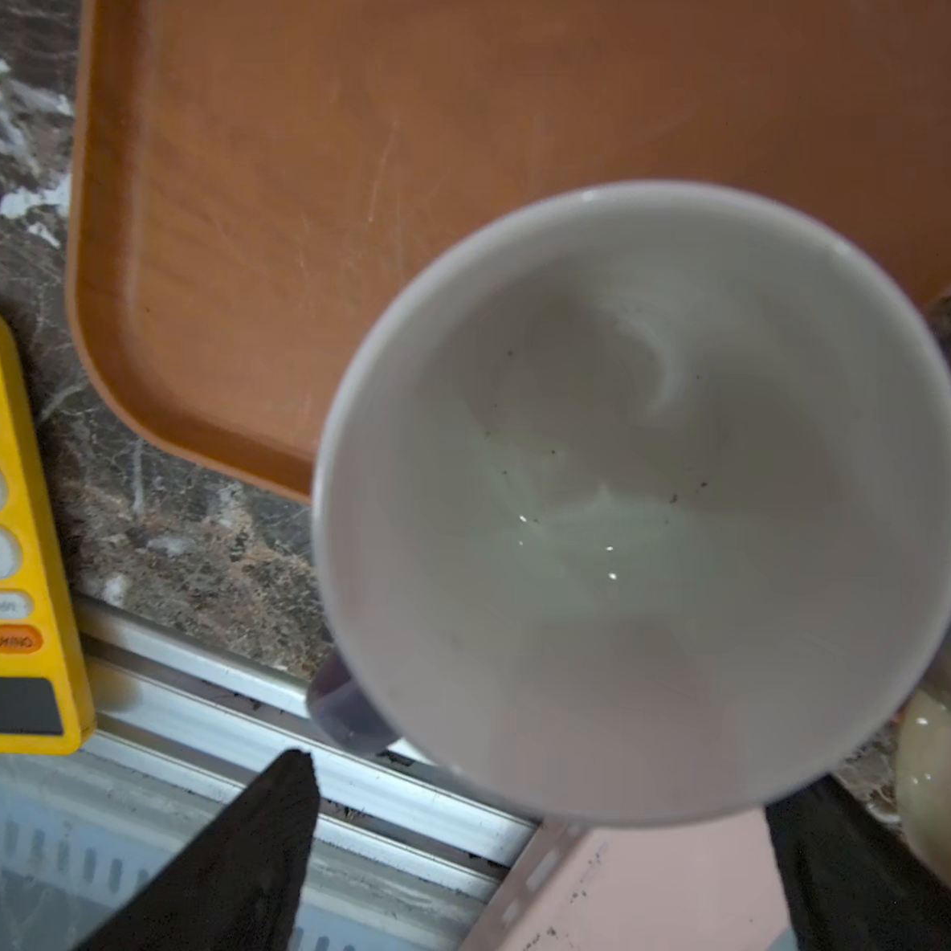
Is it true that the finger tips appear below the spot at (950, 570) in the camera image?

yes

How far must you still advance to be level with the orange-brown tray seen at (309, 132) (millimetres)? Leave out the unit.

100

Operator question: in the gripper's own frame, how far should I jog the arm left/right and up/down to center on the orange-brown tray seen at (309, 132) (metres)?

0.060 to the left, then 0.098 up

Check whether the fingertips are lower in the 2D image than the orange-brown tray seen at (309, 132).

yes

